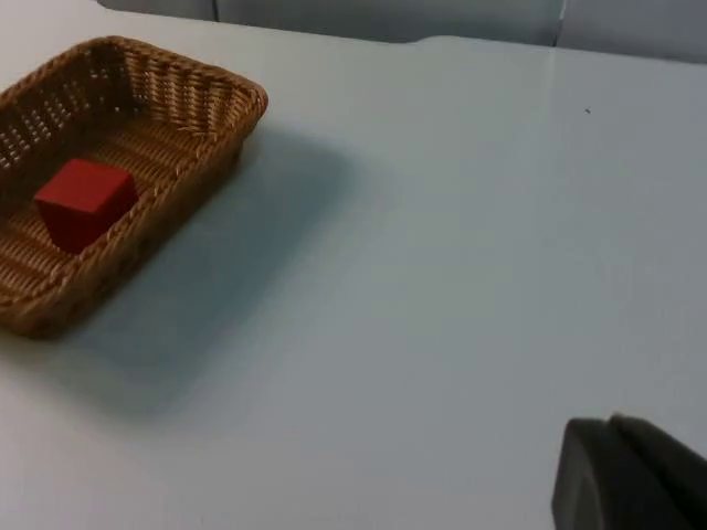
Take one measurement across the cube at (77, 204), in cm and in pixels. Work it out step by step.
Actual span ~ 7.1 cm
Opposite edges: (49, 232), (117, 168)
Span in pixels = sqrt((117 - 49)**2 + (232 - 168)**2) = 93 px
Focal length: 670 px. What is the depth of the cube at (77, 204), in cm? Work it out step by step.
Distance = focal length * actual span / span in pixels = 670 * 7.1 / 93 = 51.2 cm
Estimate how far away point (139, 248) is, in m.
0.51
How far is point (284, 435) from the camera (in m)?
0.43
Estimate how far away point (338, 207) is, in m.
0.58
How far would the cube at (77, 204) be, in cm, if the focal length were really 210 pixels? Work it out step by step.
Distance = focal length * actual span / span in pixels = 210 * 7.1 / 93 = 16.0 cm
